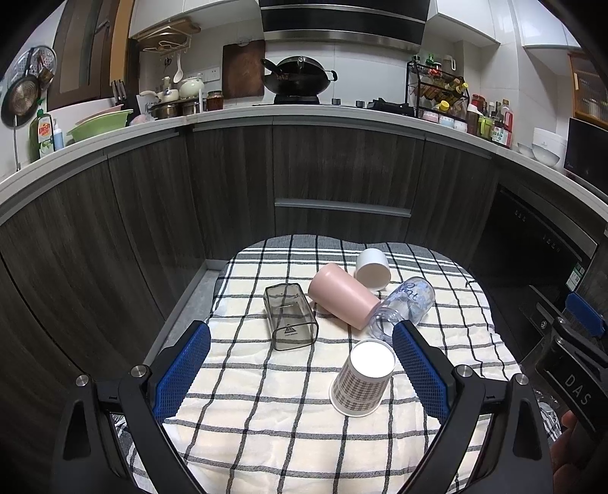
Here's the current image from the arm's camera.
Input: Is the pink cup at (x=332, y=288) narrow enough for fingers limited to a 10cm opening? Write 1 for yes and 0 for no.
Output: 1
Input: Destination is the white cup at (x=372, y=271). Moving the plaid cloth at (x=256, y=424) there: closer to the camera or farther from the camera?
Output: Farther.
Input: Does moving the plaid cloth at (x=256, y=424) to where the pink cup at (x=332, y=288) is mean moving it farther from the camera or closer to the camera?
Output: Farther.
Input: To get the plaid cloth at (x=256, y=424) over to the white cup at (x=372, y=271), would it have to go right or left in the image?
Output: Right.
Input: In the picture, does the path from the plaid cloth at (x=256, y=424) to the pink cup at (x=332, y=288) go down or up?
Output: Up.
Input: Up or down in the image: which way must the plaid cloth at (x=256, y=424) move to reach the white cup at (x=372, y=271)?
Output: Up.
